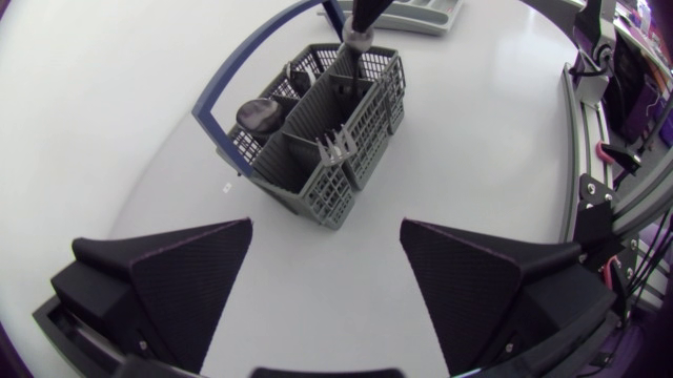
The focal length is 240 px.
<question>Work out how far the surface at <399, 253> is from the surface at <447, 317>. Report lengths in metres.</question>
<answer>As the crow flies, the surface at <399, 253> to the surface at <447, 317> is 0.206 m.</answer>
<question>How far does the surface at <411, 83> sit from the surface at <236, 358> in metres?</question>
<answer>From the surface at <236, 358> to the surface at <411, 83> it is 0.525 m.</answer>
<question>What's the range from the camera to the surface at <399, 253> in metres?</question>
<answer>The camera sees the surface at <399, 253> at a depth of 0.259 m.</answer>
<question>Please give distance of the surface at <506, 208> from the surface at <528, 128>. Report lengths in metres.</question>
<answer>The vector from the surface at <506, 208> to the surface at <528, 128> has a length of 0.146 m.</answer>
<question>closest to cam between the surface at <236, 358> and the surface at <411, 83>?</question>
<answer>Of the surface at <236, 358> and the surface at <411, 83>, the lower depth value goes to the surface at <236, 358>.</answer>
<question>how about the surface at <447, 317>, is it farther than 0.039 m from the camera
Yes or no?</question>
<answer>Yes.</answer>
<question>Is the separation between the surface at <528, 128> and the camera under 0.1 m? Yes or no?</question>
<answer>No.</answer>
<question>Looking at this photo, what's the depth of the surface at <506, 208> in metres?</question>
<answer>The camera's distance to the surface at <506, 208> comes out to 0.234 m.</answer>
